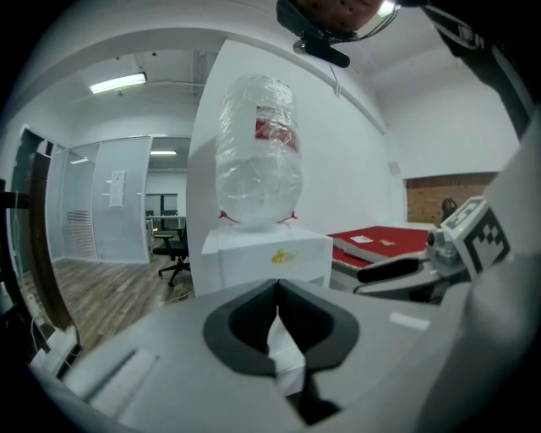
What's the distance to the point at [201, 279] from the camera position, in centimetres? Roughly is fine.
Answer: Approximately 43 centimetres
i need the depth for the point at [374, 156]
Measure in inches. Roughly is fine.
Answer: Approximately 48 inches
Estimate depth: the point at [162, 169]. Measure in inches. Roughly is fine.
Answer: Approximately 153 inches
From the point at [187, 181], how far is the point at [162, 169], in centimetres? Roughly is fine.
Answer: Approximately 556 centimetres
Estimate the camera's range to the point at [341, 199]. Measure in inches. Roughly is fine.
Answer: Approximately 33 inches
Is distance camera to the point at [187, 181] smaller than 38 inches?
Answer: Yep
